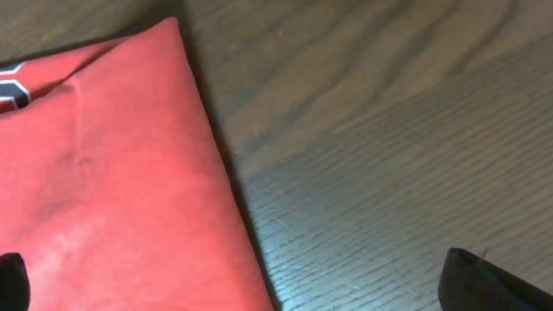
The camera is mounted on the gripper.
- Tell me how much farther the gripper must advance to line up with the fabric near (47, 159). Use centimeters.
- Roughly 11 centimeters ahead of the tips.
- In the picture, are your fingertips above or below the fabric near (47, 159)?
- In the picture, the fingertips are below the fabric near (47, 159).
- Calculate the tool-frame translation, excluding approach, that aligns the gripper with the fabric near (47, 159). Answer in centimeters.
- Move the gripper 9 centimeters left and 3 centimeters down.
